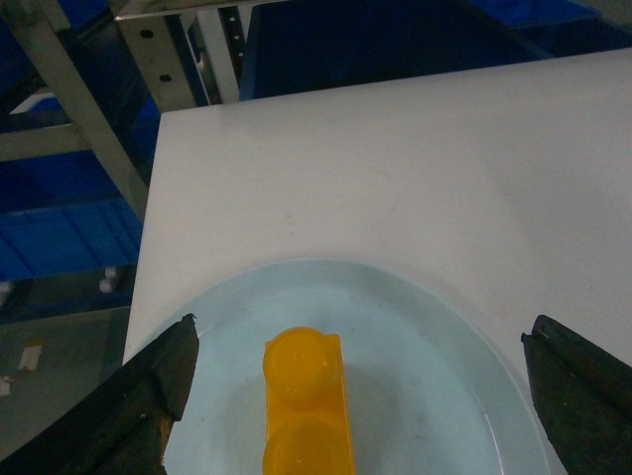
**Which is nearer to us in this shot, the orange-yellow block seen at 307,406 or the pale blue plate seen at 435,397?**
The orange-yellow block

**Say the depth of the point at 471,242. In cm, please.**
Approx. 24 centimeters

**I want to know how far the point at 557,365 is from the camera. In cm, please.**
Approx. 9 centimeters

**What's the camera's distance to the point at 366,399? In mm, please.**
Approx. 183 millimeters

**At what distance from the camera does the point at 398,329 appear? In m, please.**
Approx. 0.20 meters

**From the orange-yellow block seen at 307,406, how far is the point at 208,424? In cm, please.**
Approx. 7 centimeters

